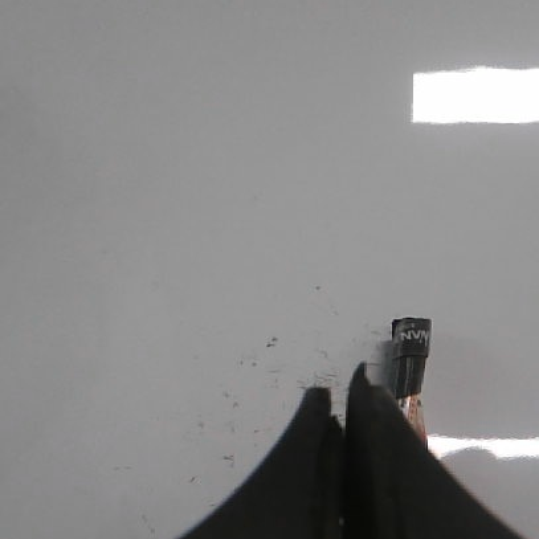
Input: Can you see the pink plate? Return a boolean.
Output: False
